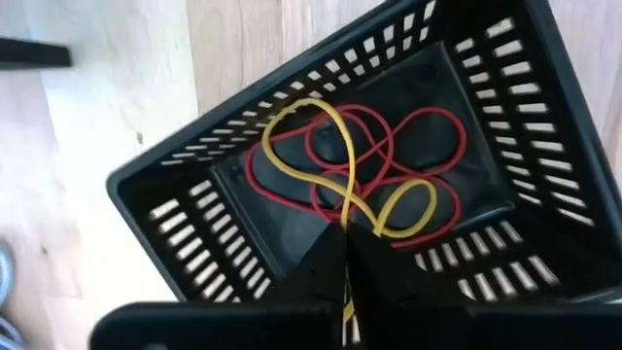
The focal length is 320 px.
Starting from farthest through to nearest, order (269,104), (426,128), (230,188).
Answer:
(230,188), (426,128), (269,104)

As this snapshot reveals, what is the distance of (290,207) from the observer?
166mm

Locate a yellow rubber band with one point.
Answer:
(342, 185)

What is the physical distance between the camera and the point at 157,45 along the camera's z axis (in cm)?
15.9

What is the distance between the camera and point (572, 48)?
0.418 ft

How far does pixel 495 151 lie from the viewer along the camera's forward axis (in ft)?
0.462

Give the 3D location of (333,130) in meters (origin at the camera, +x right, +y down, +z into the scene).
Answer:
(0.010, -0.023, 0.151)

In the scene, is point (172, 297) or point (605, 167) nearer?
point (605, 167)

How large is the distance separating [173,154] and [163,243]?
3.6 cm

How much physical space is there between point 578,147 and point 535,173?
1.05 inches

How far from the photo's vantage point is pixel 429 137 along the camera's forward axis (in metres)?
0.145

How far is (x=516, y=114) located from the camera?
4.59 inches

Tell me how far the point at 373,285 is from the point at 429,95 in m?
0.100

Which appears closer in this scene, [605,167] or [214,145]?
[605,167]

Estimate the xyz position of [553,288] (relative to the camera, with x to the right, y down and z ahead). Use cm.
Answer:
(8.9, 4.1, 11.6)

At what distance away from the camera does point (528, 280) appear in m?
0.128

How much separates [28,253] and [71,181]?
0.075 metres

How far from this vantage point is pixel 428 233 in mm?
157
